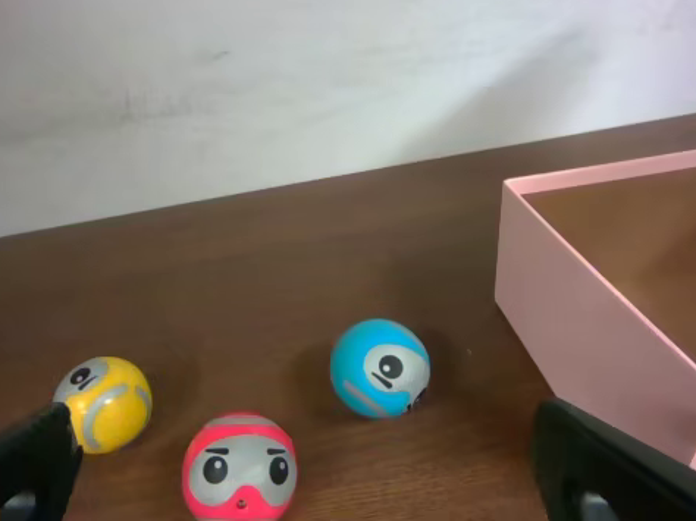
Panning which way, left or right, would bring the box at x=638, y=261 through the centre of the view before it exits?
right
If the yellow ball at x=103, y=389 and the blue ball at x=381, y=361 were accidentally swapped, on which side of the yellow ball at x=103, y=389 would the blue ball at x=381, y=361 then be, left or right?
left
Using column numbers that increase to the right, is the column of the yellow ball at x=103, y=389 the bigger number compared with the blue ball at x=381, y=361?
no
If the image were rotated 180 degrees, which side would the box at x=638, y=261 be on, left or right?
left
